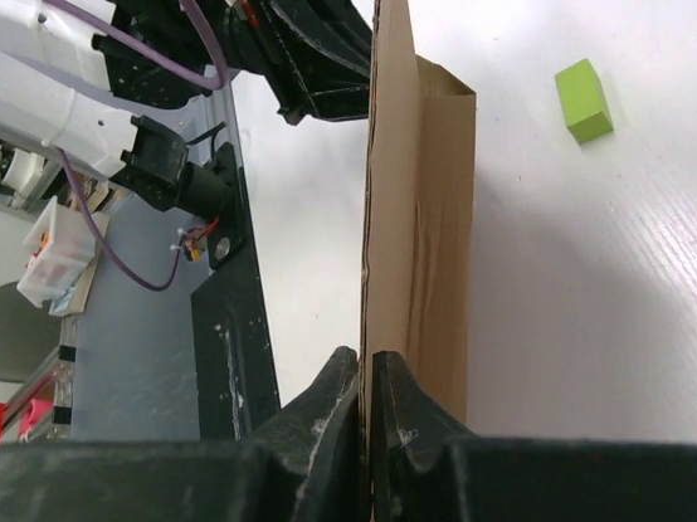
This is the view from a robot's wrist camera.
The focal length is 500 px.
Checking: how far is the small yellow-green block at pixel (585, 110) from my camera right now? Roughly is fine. 34cm
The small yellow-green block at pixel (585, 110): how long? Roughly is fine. 6cm
